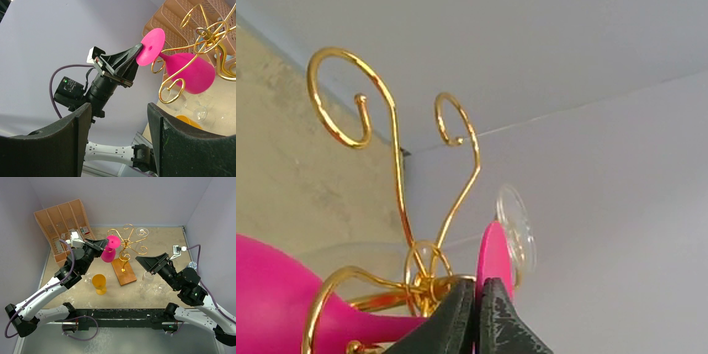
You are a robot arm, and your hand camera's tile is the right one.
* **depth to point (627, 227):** 80.2 cm
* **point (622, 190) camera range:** 82.9 cm
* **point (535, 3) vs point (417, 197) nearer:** point (535, 3)
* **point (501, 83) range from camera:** 85.1 cm
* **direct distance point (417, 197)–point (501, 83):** 29.6 cm
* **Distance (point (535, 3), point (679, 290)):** 48.9 cm
